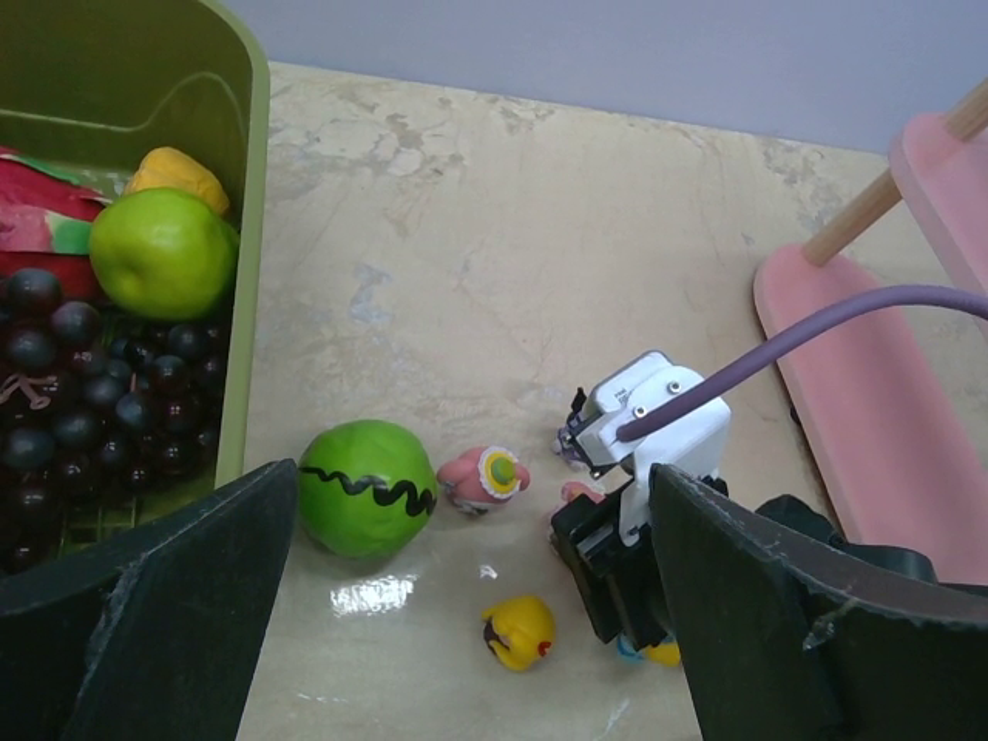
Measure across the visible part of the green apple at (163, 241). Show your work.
True size ≈ 6.9 cm
Edges: (163, 189), (163, 320)
Apparent size = 320 − 189 = 131 px
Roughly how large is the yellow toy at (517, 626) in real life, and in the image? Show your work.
True size ≈ 3.7 cm
Edges: (505, 600), (535, 661)
Apparent size = √((535 − 505)² + (661 − 600)²) = 68 px
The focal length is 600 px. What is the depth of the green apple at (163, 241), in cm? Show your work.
Distance from the camera = focal length × true size ÷ apparent size = 600 × 6.9 ÷ 131 = 31.6 cm
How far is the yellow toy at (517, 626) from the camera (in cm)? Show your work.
Distance from the camera = focal length × true size ÷ apparent size = 600 × 3.7 ÷ 68 = 32.6 cm
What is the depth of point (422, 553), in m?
0.39
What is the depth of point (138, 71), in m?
0.36
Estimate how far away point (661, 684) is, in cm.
39.9
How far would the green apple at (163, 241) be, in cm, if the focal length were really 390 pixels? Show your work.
Distance from the camera = focal length × true size ÷ apparent size = 390 × 6.9 ÷ 131 = 20.5 cm
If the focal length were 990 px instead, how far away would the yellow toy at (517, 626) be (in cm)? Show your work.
Distance from the camera = focal length × true size ÷ apparent size = 990 × 3.7 ÷ 68 = 53.9 cm
